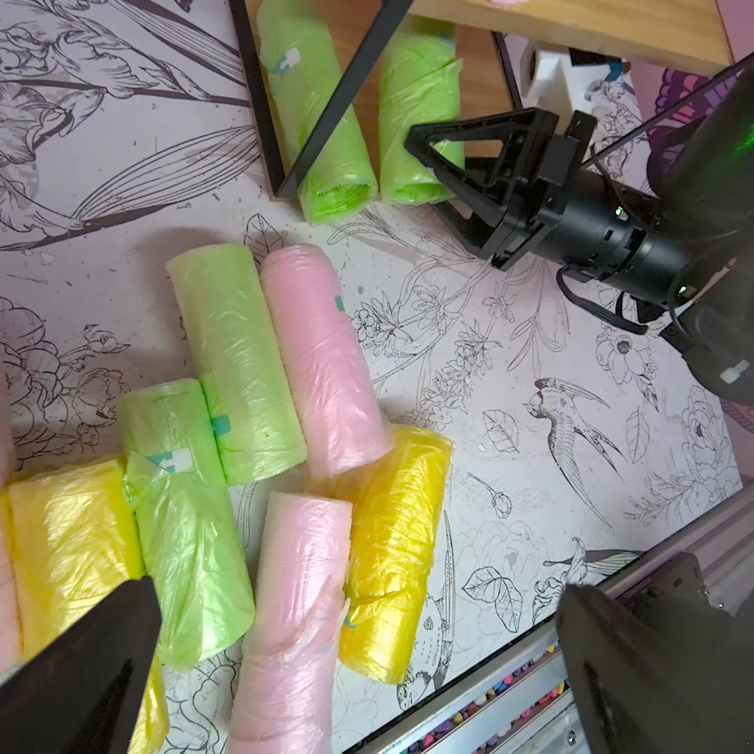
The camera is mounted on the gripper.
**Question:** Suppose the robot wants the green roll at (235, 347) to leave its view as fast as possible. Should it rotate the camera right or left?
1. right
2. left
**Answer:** 1.

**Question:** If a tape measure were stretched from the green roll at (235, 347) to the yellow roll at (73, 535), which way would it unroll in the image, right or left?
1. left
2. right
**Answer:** 1.

